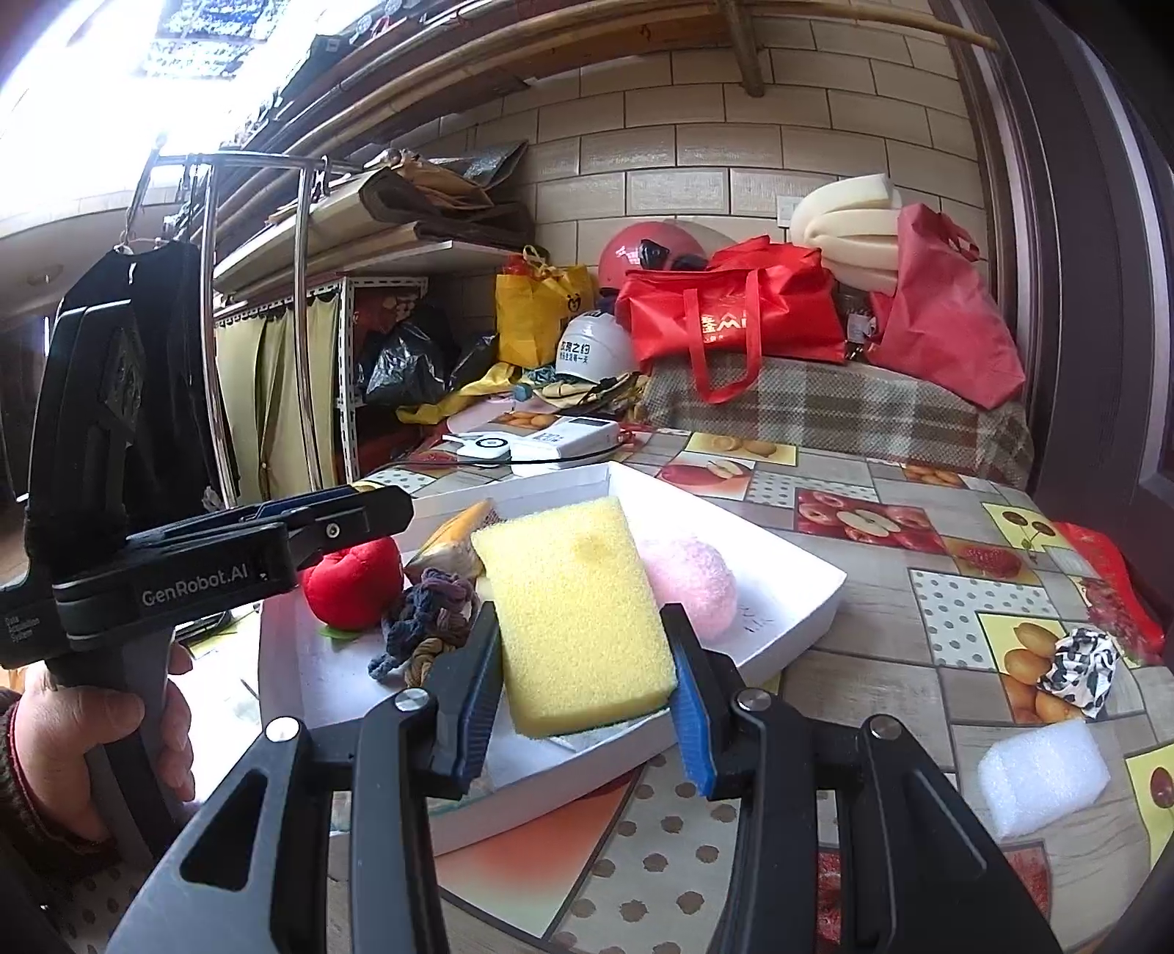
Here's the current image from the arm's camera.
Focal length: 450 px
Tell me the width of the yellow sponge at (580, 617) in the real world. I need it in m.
0.038
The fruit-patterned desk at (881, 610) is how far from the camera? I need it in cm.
26.3
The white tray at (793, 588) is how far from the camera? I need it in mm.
263
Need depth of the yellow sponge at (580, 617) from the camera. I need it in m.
0.106
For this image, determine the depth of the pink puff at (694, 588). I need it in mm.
234
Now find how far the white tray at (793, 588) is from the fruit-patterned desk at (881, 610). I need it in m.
0.080
